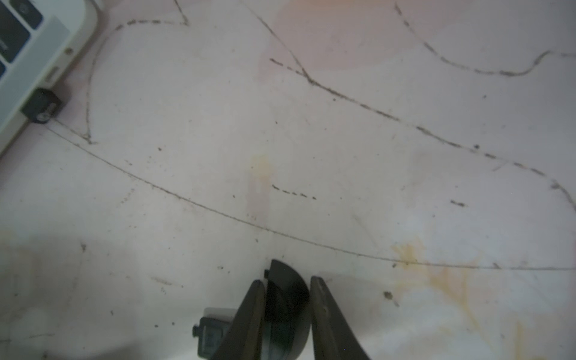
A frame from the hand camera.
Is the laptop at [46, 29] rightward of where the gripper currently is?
No

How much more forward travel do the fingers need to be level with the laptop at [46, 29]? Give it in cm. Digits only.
4.0

